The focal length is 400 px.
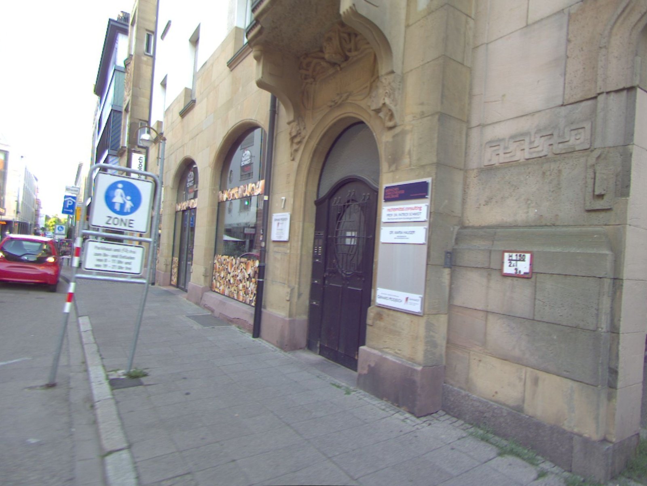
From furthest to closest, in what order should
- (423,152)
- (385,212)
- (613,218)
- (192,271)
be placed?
(192,271)
(385,212)
(423,152)
(613,218)

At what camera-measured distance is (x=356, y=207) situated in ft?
15.9

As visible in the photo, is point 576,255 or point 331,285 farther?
point 331,285

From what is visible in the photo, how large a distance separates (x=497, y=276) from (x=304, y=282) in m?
3.01

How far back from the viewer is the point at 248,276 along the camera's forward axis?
23.9 feet

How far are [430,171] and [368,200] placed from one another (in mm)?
1260

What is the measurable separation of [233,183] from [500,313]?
7384 millimetres

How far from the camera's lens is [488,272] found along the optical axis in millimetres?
3388

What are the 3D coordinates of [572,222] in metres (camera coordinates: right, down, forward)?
(1.82, -0.15, 2.97)

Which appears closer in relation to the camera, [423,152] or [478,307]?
[478,307]

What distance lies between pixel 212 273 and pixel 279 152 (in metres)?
4.04

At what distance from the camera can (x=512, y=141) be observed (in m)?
3.42

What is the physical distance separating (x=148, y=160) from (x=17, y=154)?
273ft

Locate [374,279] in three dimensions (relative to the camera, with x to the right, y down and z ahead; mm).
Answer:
(520, 356, 4091)

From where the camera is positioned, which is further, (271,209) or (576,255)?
(271,209)

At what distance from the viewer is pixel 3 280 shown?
36.9ft

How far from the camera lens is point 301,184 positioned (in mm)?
5707

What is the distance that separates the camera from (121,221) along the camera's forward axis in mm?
4398

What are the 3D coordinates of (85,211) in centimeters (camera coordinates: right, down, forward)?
(-252, -32, 416)

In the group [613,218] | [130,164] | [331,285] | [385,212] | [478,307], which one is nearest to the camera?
[613,218]

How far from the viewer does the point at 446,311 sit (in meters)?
3.70

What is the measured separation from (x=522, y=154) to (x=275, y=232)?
3.61 m

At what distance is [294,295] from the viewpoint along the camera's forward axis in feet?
18.7
